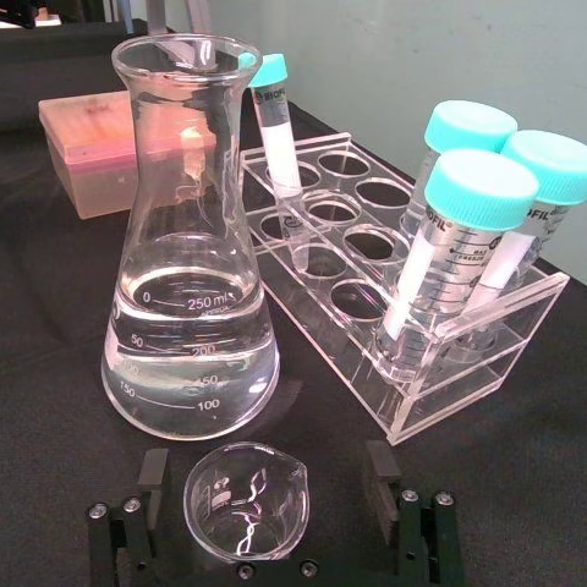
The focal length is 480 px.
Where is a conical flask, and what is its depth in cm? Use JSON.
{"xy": [187, 330], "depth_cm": 18.5}
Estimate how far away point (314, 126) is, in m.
0.492
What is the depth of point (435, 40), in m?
0.642
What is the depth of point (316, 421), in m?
0.228
